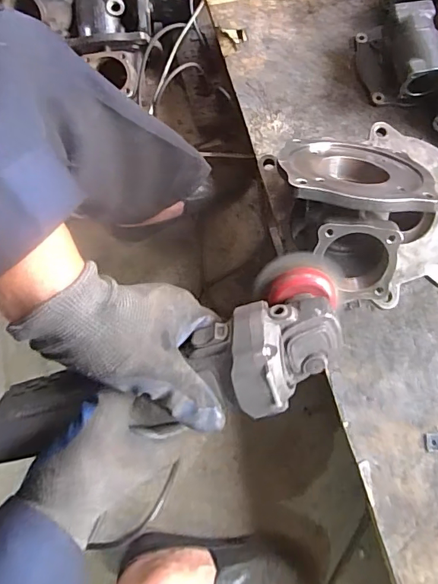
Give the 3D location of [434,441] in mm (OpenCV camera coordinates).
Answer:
(276, 178, 596)

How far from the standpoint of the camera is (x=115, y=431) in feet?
1.169

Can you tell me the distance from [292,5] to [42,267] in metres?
0.631

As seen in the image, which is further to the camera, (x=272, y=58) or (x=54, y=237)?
(x=272, y=58)

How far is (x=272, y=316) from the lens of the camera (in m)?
0.362

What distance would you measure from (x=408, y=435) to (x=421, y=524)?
9.1 cm

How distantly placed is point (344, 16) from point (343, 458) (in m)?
0.707

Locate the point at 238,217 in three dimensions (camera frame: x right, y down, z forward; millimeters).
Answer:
(39, -138, 790)

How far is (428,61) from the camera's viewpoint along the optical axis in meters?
0.529

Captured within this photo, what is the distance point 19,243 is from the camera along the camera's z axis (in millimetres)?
303

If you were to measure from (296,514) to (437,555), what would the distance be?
225mm

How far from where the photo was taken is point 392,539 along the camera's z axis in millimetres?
581

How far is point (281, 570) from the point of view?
715 mm

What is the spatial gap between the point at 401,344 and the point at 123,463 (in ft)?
1.317

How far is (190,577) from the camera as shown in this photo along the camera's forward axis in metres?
0.675

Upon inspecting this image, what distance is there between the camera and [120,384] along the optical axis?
0.338 m

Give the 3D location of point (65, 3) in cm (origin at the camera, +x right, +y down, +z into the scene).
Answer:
(-25.5, -48.1, 70.2)

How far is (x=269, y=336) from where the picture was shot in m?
0.350

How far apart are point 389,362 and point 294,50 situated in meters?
0.499
